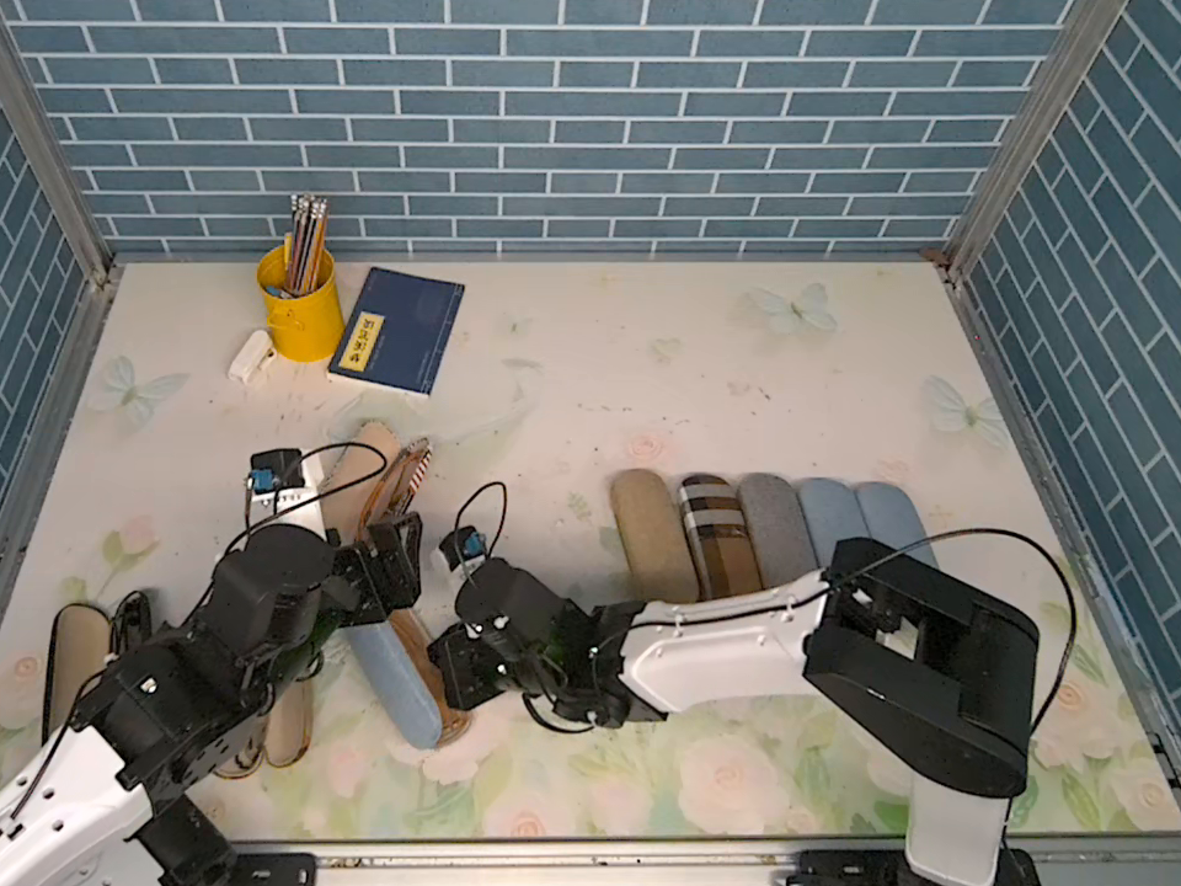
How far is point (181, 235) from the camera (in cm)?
123.5
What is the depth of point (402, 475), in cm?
100.9
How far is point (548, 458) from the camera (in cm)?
103.4
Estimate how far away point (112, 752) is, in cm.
51.3
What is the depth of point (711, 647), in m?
0.576
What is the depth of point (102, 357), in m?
1.130
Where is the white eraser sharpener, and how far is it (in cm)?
(254, 356), 108.5 cm
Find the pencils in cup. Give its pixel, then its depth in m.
(308, 209), 1.043 m
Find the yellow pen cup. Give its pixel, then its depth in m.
(302, 329), 1.064 m
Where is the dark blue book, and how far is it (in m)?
(397, 327), 1.143 m
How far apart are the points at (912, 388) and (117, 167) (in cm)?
102.7
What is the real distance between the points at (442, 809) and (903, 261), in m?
0.939
